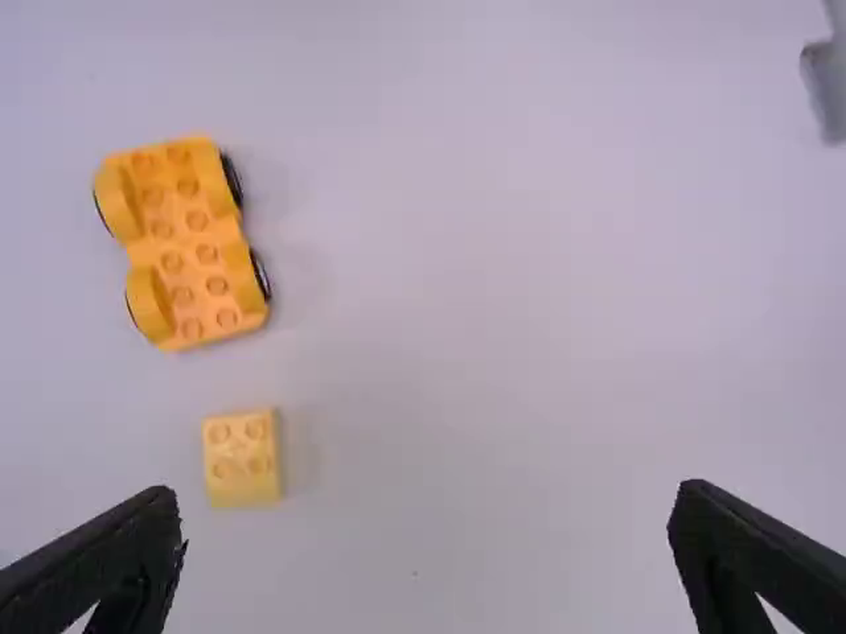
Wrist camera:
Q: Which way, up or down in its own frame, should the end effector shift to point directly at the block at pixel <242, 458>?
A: Down
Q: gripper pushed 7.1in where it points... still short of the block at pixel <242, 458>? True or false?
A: False
